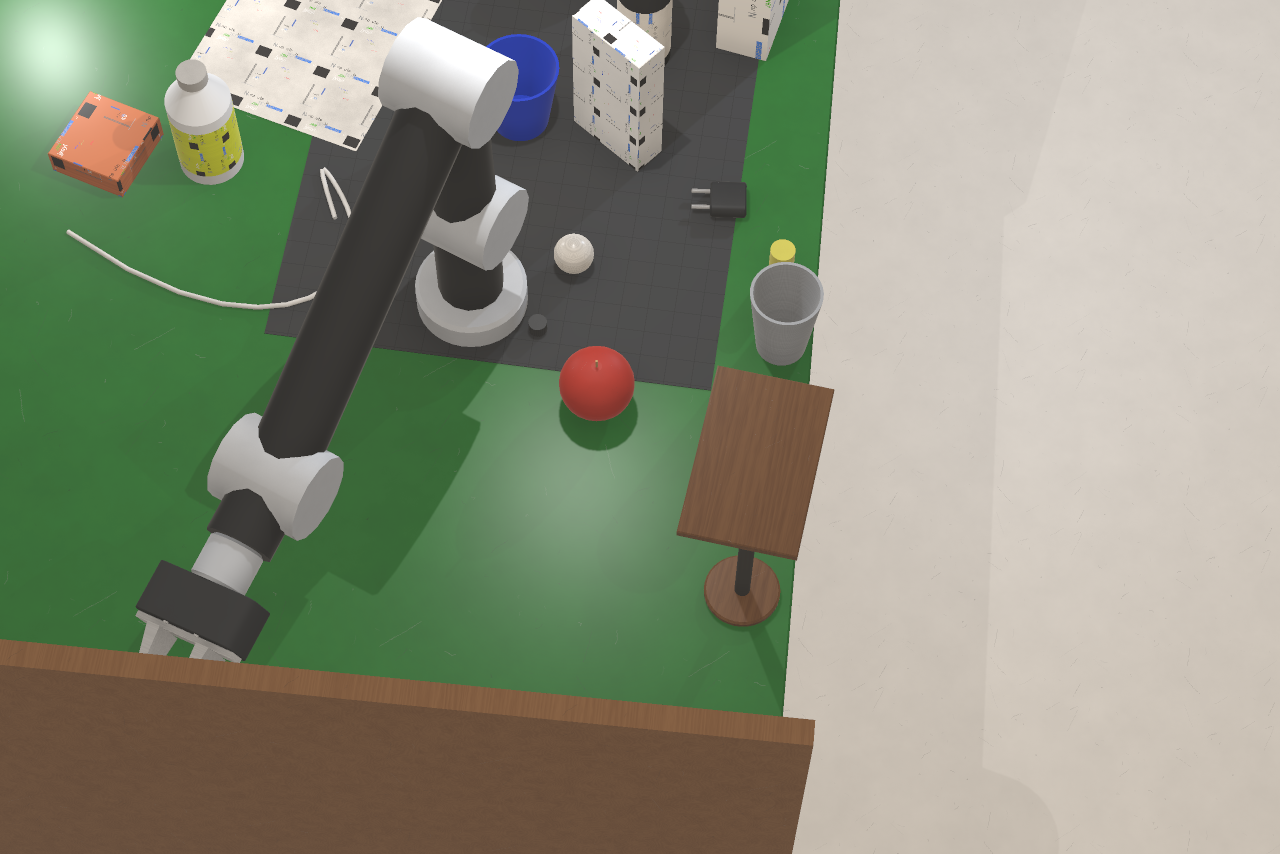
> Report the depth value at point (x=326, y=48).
2.64 m
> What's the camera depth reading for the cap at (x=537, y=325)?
2.47 m
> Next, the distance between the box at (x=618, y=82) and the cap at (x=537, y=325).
0.25 m
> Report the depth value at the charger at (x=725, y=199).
2.54 m
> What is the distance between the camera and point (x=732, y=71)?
2.63 m
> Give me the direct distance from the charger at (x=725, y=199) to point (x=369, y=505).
0.48 m
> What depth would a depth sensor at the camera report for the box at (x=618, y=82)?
2.47 m
